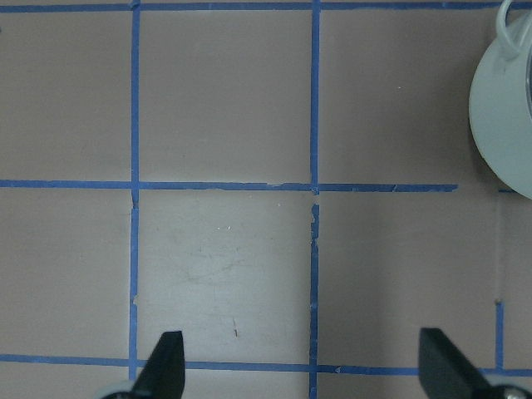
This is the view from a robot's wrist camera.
How far apart sideways are the gripper tips and the pot handle near (510, 47), and in what direction? -> right by 24.4 centimeters
Should the arm shift up or down, in the image from its camera, to be aimed at the pot handle near (510, 47)? -> up
How much further along its pointing direction must the tool tip go to reach the level of the pot handle near (510, 47)? -> 26.5 centimeters
